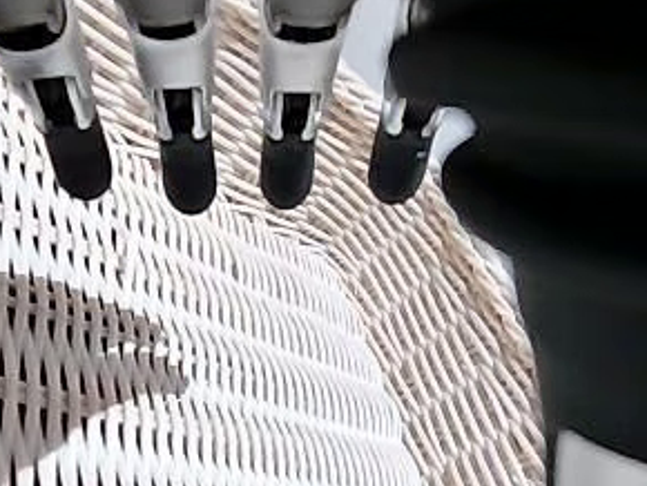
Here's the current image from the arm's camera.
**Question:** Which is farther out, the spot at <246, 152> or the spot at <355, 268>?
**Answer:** That would be the spot at <355, 268>.

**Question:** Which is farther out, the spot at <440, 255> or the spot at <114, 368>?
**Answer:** That would be the spot at <440, 255>.

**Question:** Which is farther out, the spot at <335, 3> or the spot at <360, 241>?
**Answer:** That would be the spot at <360, 241>.

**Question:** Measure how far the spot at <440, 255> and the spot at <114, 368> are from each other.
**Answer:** Best guess: 0.184 meters.

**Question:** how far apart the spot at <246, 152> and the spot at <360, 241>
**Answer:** It's about 0.076 meters.

